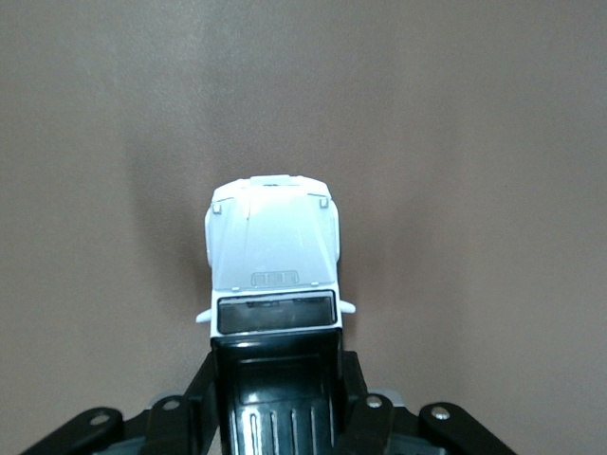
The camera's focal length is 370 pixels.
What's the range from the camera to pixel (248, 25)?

Approx. 15.4 centimetres.

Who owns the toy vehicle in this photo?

The photo doesn't show who owns it, so I can't tell.

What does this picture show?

It shows a white and black toy vehicle seen from above, between the black fingers of a gripper, against a plain brownish-grey surface.

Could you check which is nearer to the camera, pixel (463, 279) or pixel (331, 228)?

Pixel (331, 228).

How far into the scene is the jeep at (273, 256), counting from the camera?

Approx. 13.3 centimetres.

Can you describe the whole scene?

A toy vehicle with a white hood and a black rear section sits at the lower middle of the view, with black gripper fingers on either side of it. The surface around it is a plain brownish grey with soft shadows and faint reflections. No other objects stand out.

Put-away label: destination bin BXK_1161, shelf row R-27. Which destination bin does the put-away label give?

Bin BXK_1161

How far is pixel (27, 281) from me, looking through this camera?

Approx. 15.9 centimetres.

